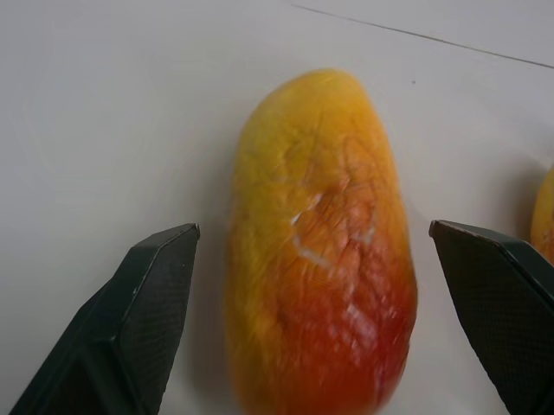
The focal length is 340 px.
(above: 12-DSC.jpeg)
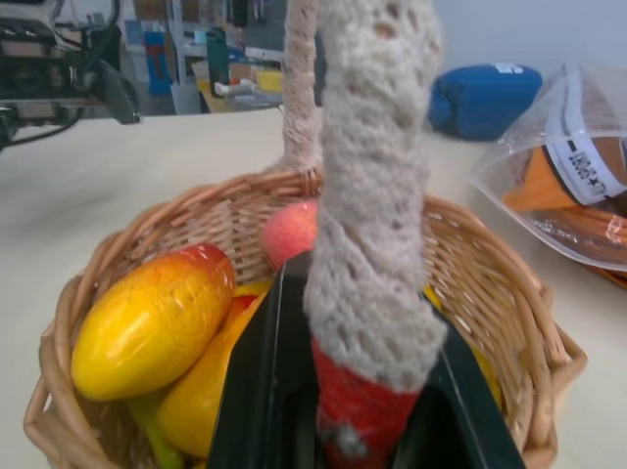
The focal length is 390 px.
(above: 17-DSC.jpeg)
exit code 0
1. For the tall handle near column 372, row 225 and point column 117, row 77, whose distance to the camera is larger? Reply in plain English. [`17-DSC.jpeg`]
Point column 117, row 77, I'd say.
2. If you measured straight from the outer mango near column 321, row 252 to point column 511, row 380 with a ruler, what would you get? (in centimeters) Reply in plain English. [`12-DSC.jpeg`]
That's roughly 4.5 cm.
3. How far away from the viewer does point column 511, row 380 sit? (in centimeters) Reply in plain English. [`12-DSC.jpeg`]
It's about 6.7 cm away.
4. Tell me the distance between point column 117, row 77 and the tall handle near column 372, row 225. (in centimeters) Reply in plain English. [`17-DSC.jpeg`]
Around 25.5 cm, point to point.
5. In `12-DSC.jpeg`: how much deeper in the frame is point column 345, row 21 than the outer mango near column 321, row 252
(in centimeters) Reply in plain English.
Point column 345, row 21 is farther by 11.0 cm.
